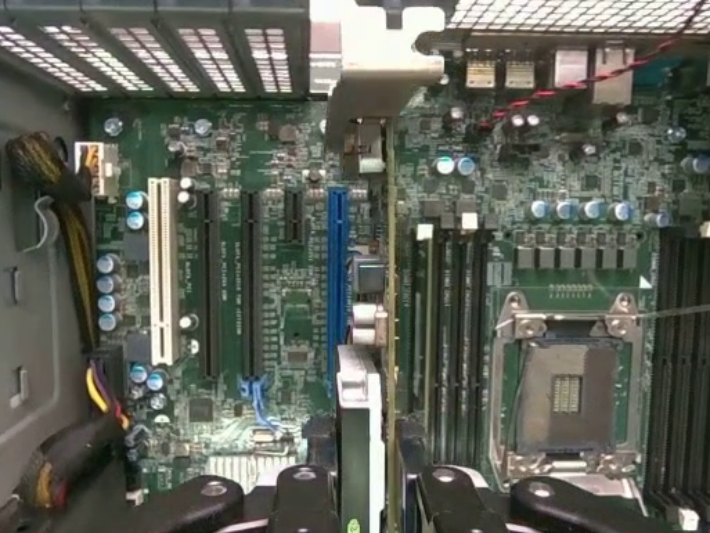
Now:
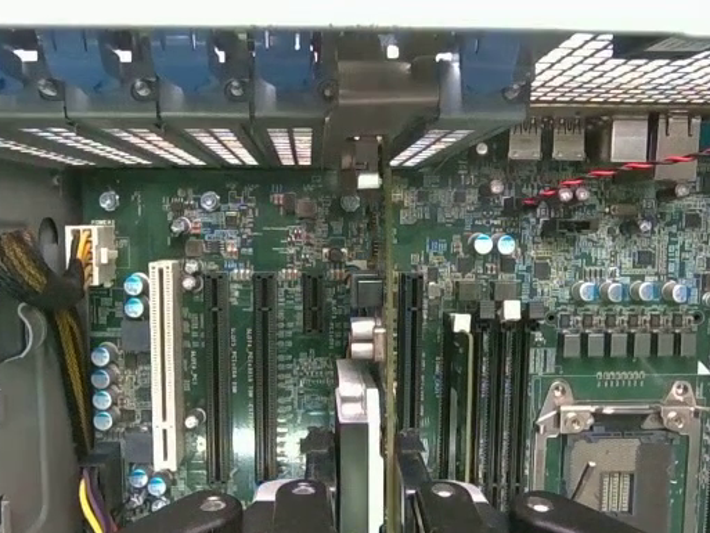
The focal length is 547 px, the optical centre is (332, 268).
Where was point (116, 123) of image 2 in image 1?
[121, 20]
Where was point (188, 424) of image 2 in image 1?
[183, 324]
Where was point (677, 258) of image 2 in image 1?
[621, 182]
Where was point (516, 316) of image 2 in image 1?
[474, 226]
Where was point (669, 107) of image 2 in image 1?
[604, 37]
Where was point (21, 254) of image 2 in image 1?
[39, 148]
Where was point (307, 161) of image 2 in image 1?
[288, 88]
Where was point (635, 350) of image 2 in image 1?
[582, 263]
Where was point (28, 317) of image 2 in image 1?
[43, 213]
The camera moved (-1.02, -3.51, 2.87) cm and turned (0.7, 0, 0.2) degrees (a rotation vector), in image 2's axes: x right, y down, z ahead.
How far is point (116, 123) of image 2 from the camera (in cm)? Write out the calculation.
Same point in image 1: (121, 20)
Lens distortion: small
Without the rotation = (121, 20) rotated by (-0.7, 0, -0.2) degrees = (121, 29)
Parallax in y = 29 - 123 = -94 px
Pixels from centre = 29 - 268 = -239 px
Depth = (focal length * move down - pixels from centre * move ahead) / parallax = (547 * (-3.51) - (-239) * 2.87) / (-94) = (-1919.97 - (-685.93)) / (-94) = -1234.04 / (-94) = 13.1 cm
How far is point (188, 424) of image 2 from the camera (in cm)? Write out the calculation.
Same point in image 1: (183, 324)
Lens distortion: small
Without the rotation = (183, 324) rotated by (-0.7, 0, -0.2) degrees = (183, 331)
Parallax in y = 331 - 424 = -93 px
Pixels from centre = 331 - 268 = 63 px
Depth = (focal length * move down - pixels from centre * move ahead) / parallax = (547 * (-3.51) - 63 * 2.87) / (-93) = (-1919.97 - 180.81) / (-93) = -2100.78 / (-93) = 22.6 cm
